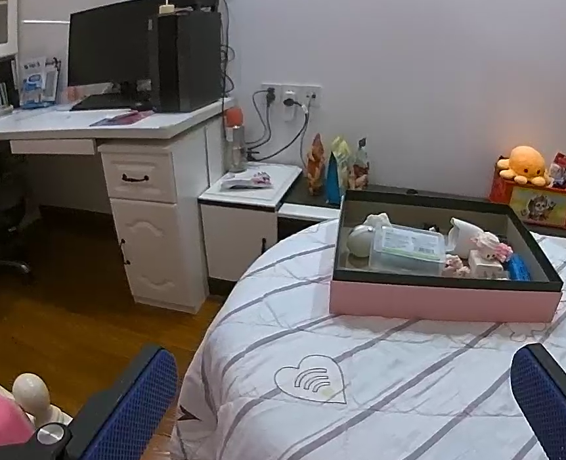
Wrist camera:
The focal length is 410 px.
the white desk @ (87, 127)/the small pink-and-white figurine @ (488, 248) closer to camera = small pink-and-white figurine
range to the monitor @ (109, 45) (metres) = 1.53
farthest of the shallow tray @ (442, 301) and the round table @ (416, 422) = shallow tray
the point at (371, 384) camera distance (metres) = 0.36
